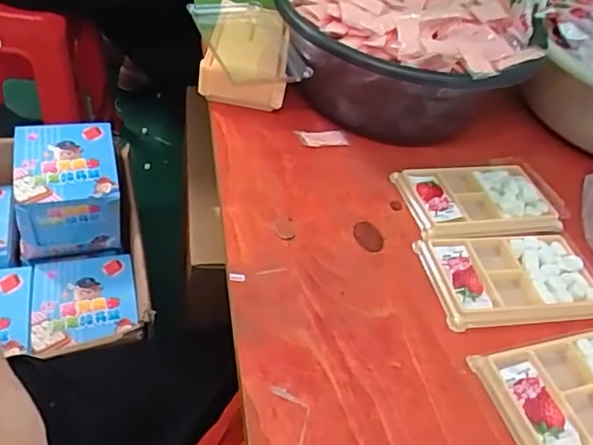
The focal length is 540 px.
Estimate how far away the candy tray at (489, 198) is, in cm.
47.8
